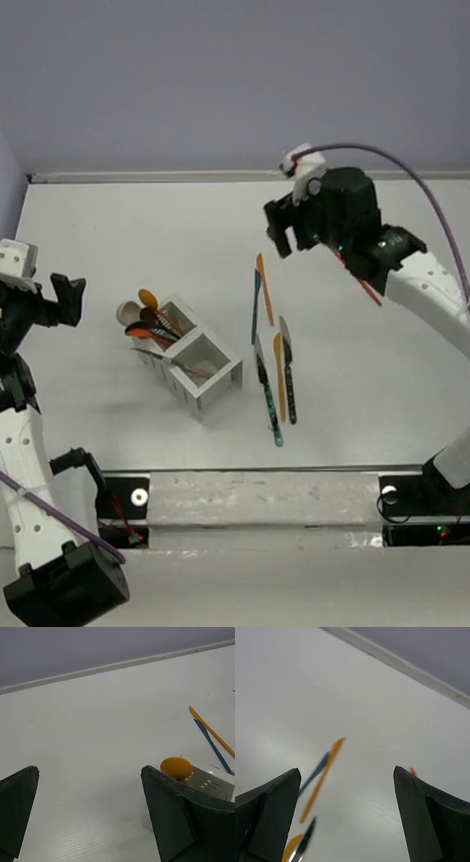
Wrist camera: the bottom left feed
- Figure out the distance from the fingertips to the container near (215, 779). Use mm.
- Around 238 millimeters.
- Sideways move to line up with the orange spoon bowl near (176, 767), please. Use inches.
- Right: 4.4 inches.
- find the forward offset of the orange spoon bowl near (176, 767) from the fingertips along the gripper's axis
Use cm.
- Around 5.7 centimeters.
